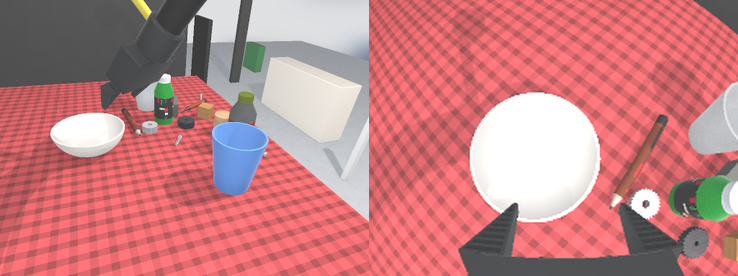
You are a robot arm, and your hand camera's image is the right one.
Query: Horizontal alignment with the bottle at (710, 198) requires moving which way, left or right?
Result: right
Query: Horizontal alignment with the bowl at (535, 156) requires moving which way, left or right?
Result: left
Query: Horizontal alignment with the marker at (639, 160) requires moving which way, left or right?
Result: right
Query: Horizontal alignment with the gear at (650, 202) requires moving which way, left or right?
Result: right
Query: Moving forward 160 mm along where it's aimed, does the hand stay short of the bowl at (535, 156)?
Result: nope
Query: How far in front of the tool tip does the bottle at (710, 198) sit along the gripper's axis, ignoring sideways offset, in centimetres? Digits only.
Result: 0.5
